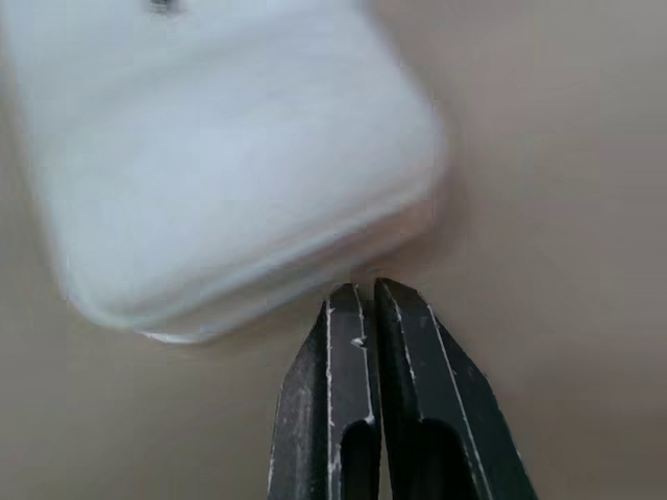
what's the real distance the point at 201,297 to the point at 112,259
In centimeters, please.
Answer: Roughly 1.9 cm.
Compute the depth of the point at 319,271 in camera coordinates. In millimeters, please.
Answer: 86 mm or so.
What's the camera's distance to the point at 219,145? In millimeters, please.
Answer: 84 mm.
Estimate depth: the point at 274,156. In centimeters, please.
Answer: About 8.4 cm from the camera.
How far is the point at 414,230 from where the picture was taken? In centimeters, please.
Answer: I'd estimate 9.1 cm.
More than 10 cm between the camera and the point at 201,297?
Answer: No
